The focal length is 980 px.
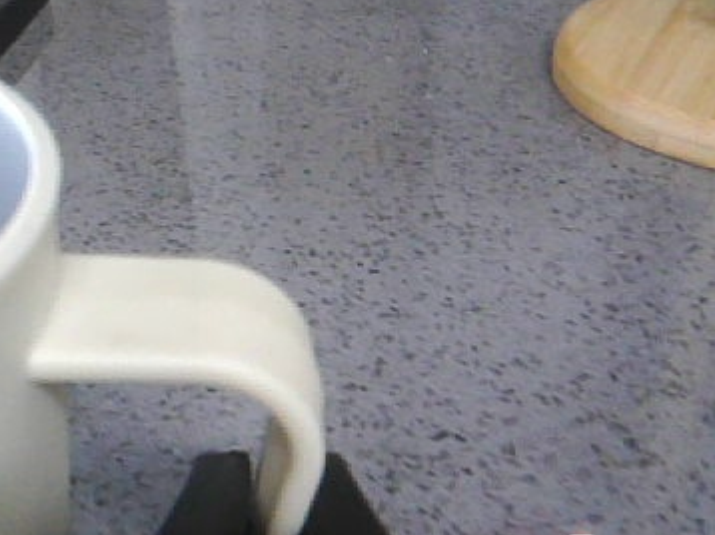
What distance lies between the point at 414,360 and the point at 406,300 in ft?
0.071

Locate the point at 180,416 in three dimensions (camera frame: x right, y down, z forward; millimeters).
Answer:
(-37, 31, 202)

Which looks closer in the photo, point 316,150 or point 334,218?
point 334,218

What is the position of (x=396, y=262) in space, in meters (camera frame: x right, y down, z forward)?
(0.010, -0.001, 0.248)

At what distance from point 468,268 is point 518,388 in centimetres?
4.4

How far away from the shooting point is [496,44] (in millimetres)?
358

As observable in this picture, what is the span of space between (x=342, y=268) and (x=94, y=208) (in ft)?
0.245

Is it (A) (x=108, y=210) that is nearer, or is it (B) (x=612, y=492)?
(B) (x=612, y=492)

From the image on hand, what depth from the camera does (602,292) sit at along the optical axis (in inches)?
9.34

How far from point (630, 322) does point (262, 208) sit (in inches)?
3.93

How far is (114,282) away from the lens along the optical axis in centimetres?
9.5

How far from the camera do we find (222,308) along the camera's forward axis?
0.094 metres

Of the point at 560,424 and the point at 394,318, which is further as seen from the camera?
the point at 394,318

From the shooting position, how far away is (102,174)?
0.284m

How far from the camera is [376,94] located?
32.6cm

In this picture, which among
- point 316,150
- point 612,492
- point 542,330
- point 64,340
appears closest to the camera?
point 64,340

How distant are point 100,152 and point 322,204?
7.5 centimetres

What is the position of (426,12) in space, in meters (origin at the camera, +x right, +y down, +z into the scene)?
(0.026, -0.097, 0.384)

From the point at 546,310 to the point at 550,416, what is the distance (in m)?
0.035

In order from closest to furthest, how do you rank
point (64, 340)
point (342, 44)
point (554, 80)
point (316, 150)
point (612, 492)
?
point (64, 340) → point (612, 492) → point (316, 150) → point (554, 80) → point (342, 44)

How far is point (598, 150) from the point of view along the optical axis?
0.963 feet

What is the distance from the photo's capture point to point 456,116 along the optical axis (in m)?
0.313

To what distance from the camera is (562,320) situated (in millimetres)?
228
